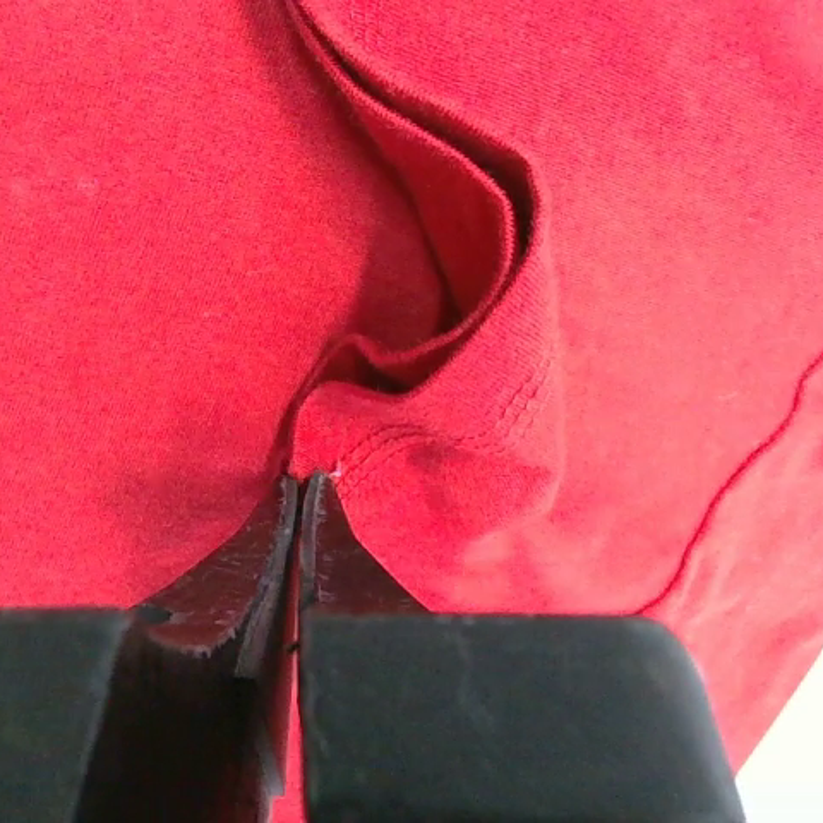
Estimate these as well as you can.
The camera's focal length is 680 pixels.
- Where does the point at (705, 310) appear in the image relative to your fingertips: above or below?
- above
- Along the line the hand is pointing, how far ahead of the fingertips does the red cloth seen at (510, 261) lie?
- 0.006 m
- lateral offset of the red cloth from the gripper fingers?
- 0.035 m to the right
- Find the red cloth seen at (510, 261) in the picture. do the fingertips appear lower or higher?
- lower
